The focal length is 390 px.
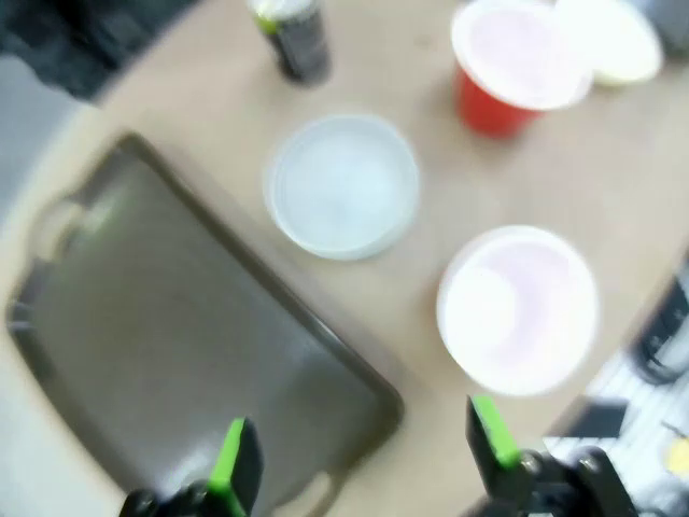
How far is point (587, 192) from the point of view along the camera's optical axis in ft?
1.03

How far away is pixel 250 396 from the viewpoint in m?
0.33

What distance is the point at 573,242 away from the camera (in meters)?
0.31

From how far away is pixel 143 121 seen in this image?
35.4 cm

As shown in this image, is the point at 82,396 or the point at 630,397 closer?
the point at 82,396

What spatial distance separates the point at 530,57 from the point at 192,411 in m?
0.40

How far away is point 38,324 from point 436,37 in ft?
1.75

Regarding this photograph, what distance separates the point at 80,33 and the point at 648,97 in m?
0.67

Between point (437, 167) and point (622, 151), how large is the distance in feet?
0.67

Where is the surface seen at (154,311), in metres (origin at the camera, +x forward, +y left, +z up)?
(0.336, 0.178, -0.044)

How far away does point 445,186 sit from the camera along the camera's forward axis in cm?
32.6

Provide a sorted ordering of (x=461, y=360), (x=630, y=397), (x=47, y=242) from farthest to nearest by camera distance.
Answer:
1. (x=630, y=397)
2. (x=47, y=242)
3. (x=461, y=360)

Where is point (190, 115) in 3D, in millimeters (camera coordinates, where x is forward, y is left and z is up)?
(349, 153, 148)

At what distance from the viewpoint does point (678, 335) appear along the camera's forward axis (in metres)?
0.42

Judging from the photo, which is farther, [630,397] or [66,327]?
[630,397]

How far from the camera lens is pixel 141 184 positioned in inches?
13.62

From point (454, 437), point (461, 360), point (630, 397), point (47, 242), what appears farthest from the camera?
point (630, 397)

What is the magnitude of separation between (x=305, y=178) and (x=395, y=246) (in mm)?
98

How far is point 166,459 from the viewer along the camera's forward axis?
328 millimetres

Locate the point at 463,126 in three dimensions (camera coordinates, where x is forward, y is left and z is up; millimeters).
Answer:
(328, -108, 125)

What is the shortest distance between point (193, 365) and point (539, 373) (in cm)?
28.4

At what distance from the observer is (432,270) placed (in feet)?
1.06

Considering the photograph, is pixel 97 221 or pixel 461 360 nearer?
pixel 461 360
